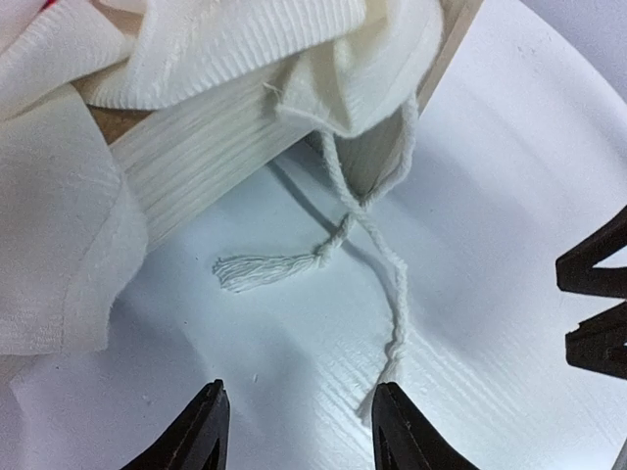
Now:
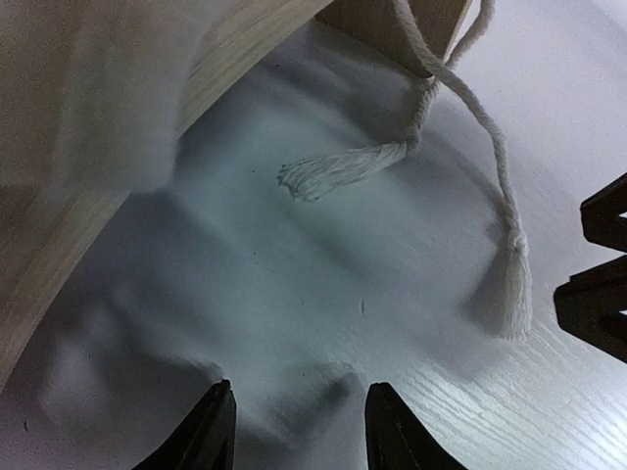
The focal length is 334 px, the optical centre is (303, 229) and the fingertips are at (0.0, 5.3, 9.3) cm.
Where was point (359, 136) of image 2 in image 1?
[287, 243]
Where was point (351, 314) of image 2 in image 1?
[246, 381]
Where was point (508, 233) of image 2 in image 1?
[392, 344]
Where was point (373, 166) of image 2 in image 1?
[285, 277]
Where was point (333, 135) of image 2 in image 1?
[266, 239]
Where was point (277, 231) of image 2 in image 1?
[204, 310]
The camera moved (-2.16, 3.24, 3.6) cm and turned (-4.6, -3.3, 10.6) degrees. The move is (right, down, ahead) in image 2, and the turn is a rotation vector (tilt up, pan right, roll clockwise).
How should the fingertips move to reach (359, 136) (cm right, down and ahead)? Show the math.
Match in image 1: (287, 243)
Lens distortion: small
Corrected for the turn = (287, 243) rotated by (4.6, 3.3, -10.6) degrees = (307, 217)
Shift in y = 217 - 136 = 81 px
Pixels from centre = 217 - 229 = -12 px
Depth = (focal length · move down - pixels from centre · move ahead) / shift = (334 · 3.24 - (-12) · 3.6) / 81 = (1082.16 - (-43.2)) / 81 = 1125.36 / 81 = 13.9 cm
Right of the camera ≈ 2.4 cm
Down from the camera ≈ -4.0 cm
Offset = (right, down, depth) - fingertips = (2.4, -4.0, 13.9) - (0.0, 5.3, 9.3) = (2.4, -9.3, 4.6) cm
Between the fingers? no
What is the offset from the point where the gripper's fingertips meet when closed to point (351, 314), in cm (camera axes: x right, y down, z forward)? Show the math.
Match in image 1: (246, 381)
Lens distortion: large, but it has little effect on this depth
Corrected for the turn = (246, 381) rotated by (4.6, 3.3, -10.6) degrees = (292, 355)
Shift in x = 292 - 351 = -59 px
Pixels from centre = 292 - 303 = -11 px
Depth = (focal length · move right - pixels from centre · move ahead) / shift = (334 · (-2.16) - (-11) · 3.6) / (-59) = (-721.44 - (-39.6)) / (-59) = -681.84 / (-59) = 11.6 cm
Right of the camera = (x - centre x) · depth / focal length = (351 - 303) · 11.6 / 334 = 1.7 cm
Down from the camera = (y - centre y) · depth / focal length = (314 - 229) · 11.6 / 334 = 3.0 cm
Offset = (right, down, depth) - fingertips = (1.7, 3.0, 11.6) - (0.0, 5.3, 9.3) = (1.7, -2.3, 2.3) cm
Between the fingers? no
